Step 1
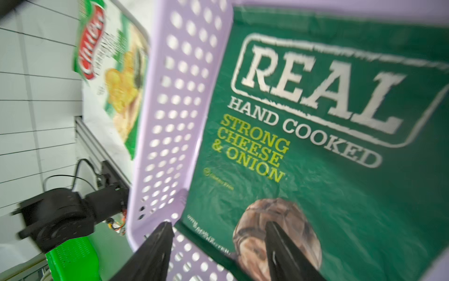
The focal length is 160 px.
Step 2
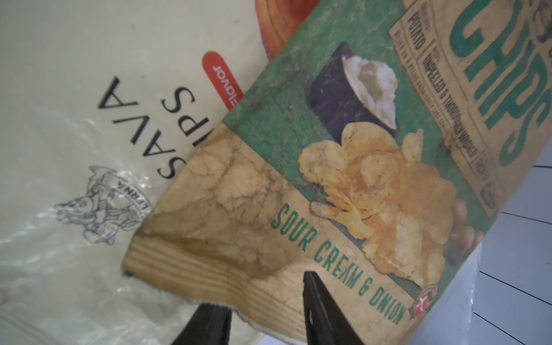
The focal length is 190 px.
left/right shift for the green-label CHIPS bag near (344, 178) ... Right: 3.9 centimeters.
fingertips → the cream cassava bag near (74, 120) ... 10.1 centimeters.
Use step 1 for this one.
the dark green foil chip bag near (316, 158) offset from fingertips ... Right: 8.0 centimeters / up: 1.8 centimeters / forward: 4.7 centimeters.
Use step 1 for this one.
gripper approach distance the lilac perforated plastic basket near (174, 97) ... 9.0 centimeters.
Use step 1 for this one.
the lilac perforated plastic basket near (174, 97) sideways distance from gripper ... Left: 4.3 centimeters.
